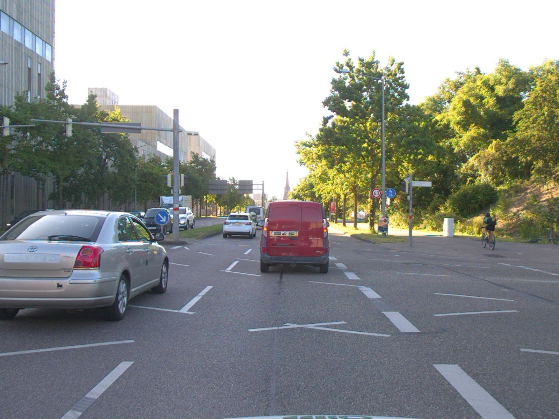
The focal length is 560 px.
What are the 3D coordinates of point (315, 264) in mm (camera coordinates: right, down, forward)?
(870, 1259, 13581)

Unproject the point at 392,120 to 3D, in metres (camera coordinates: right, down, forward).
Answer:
(8.06, -6.05, 39.87)

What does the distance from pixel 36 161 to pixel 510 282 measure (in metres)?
40.0

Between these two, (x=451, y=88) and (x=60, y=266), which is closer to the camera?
(x=60, y=266)

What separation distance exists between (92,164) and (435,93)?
38.3 meters

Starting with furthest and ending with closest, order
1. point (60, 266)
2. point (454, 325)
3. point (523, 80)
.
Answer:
point (523, 80), point (454, 325), point (60, 266)

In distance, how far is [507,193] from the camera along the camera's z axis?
3603cm

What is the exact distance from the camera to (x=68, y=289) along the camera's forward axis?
645 cm

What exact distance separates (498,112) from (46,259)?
1991 inches

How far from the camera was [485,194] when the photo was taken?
42.5m

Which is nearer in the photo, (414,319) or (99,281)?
(99,281)

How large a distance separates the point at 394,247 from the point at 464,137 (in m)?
26.1

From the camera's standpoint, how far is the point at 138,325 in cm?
742

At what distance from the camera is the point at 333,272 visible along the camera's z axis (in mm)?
14202

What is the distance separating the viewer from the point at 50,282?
644 cm

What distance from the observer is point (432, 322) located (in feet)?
24.8

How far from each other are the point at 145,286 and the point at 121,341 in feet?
8.20

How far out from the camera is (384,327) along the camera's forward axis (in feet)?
24.0

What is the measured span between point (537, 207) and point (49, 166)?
3804cm

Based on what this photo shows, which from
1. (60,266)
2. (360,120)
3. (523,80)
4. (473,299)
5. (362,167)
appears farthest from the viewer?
(523,80)

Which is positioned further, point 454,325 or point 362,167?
point 362,167

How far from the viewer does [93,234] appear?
7.05 metres

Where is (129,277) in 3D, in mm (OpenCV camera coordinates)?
(-2085, 909, 7943)
